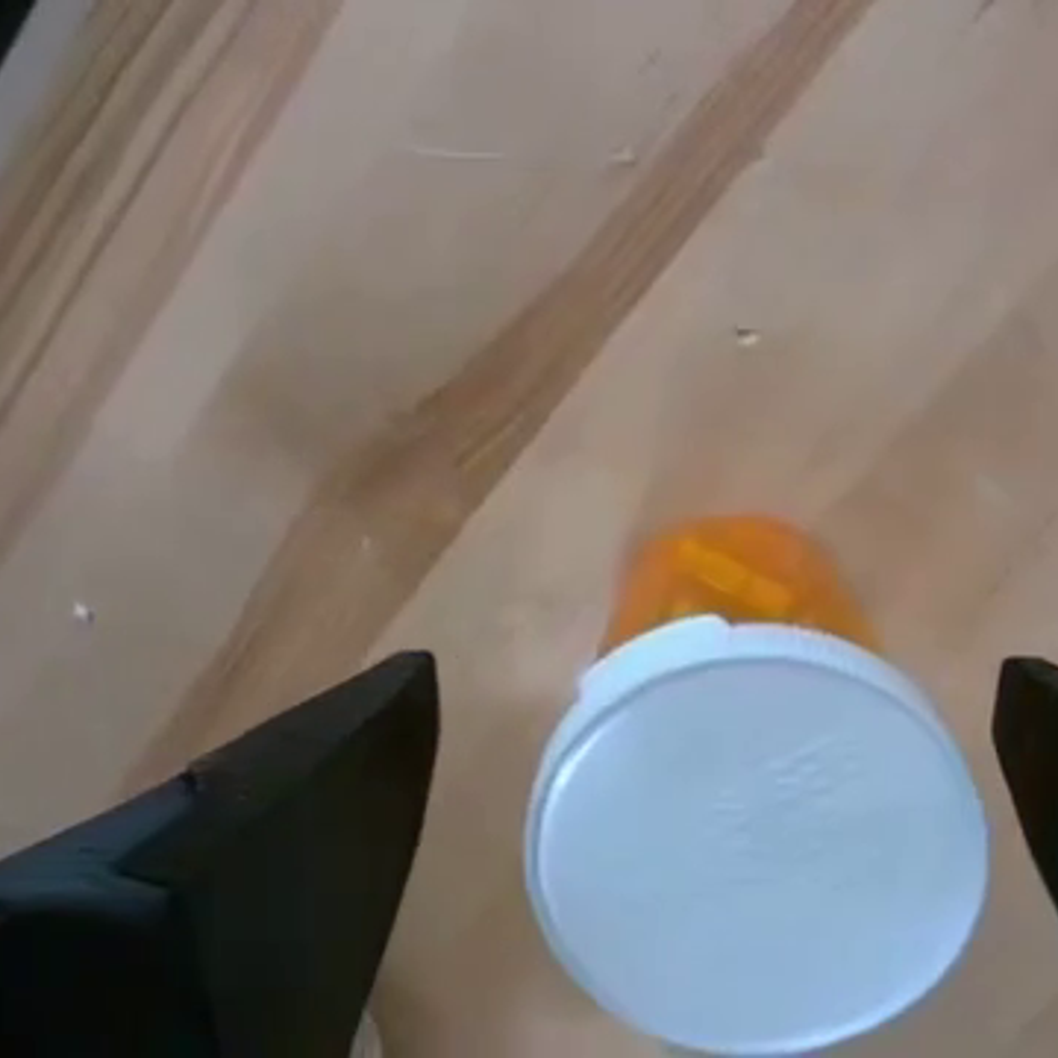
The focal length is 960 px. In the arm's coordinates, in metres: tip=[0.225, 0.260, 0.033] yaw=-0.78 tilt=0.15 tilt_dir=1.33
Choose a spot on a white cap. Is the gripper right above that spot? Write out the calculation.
White cap: pixel (756, 839)
Spot straight below the gripper: (737, 702)
Offset right in the picture: about 0.001 m
Offset up in the picture: about -0.003 m
Picture right, in the arm's axes = (cos(yaw), sin(yaw)) = (cos(-0.78), sin(-0.78)) = (0.711, -0.703)
Picture up, in the arm's axes = (-sin(yaw), cos(yaw)) = (0.703, 0.711)
Move = offset right * picture right + offset up * picture up = 0.001 * (0.711, -0.703) + (-0.003) * (0.703, 0.711) = (-0.001, -0.003) m
Goal = tip + move = (0.225, 0.260) + (-0.001, -0.003) = (0.224, 0.257) m
Distance to move = sqrt((-0.001)^2 + (-0.003)^2) = 0.003 m
Lined up (within 0.02 m)? 0.003 < 0.02, so yes
